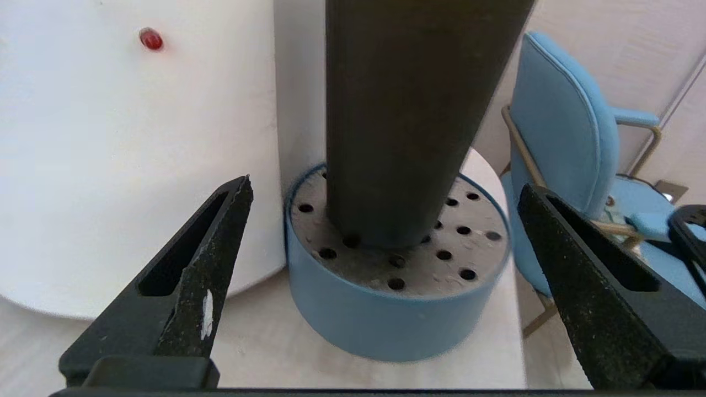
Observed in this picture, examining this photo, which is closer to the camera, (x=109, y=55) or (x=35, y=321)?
(x=109, y=55)

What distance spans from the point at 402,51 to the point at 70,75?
3.92 inches

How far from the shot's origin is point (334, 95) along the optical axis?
14.1cm

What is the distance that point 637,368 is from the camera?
0.068 m

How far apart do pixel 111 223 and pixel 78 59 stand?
6.2cm

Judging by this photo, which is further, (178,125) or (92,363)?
(178,125)

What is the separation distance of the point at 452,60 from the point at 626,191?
1197mm

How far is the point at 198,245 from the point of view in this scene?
9.8cm

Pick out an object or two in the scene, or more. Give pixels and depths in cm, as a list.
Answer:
- cup [408,110]: 12.7 cm
- tray [386,326]: 15.7 cm

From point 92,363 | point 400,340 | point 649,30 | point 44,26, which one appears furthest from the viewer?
point 649,30

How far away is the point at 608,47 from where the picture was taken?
985 millimetres

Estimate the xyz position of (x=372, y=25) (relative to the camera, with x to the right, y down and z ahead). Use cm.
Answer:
(0.6, -5.6, 11.3)

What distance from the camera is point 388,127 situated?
13.3 cm

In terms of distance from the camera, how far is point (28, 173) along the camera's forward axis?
12.2 centimetres

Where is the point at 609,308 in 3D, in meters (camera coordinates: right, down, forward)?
(0.054, 0.022, 0.076)

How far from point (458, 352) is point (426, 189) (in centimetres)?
8.7

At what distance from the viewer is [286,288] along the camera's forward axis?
0.205m

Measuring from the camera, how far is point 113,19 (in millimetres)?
99
